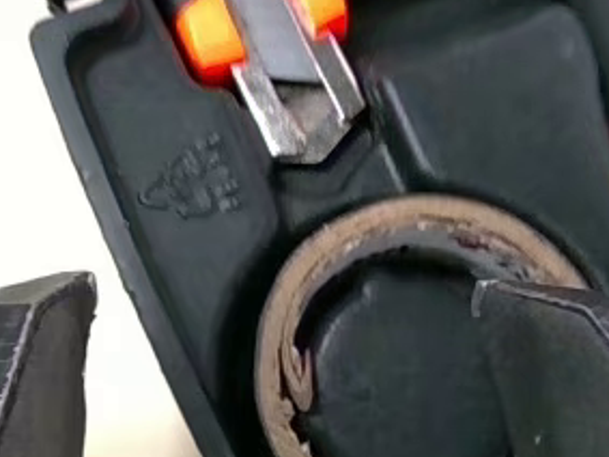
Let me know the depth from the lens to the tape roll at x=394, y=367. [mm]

128

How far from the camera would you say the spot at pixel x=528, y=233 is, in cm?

13.3

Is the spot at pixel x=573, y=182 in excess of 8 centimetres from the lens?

Yes

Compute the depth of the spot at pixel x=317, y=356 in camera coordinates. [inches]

5.0

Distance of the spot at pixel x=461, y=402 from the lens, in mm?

127

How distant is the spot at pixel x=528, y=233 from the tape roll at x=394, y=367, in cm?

2.9

